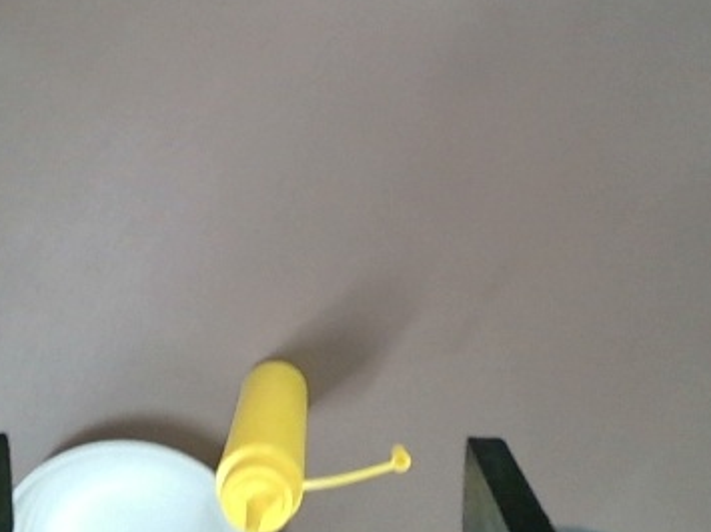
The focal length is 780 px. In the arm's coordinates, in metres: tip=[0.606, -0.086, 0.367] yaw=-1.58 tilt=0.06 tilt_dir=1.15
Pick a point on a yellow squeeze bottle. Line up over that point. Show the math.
Yellow squeeze bottle: pixel (263, 481)
Where the gripper would land: (305, 210)
Gap right in the image ≈ -0.019 m
Gap up in the image ≈ -0.128 m
Image right, in the arm's axes = (cos(yaw), sin(yaw)) = (cos(-1.58), sin(-1.58)) = (-0.009, -1.000)
Image up, in the arm's axes = (-sin(yaw), cos(yaw)) = (1.000, -0.009)
Move = gap right · image right + gap up · image up = -0.019 · (-0.009, -1.000) + (-0.128) · (1.000, -0.009) = (-0.128, 0.020) m
New position = tip + move = (0.606, -0.086) + (-0.128, 0.020) = (0.478, -0.066) m
Length of the move = √((-0.128)² + 0.020²) = 0.130 m
Lined up already (within 0.02 m)? 0.130 ≥ 0.02, so no
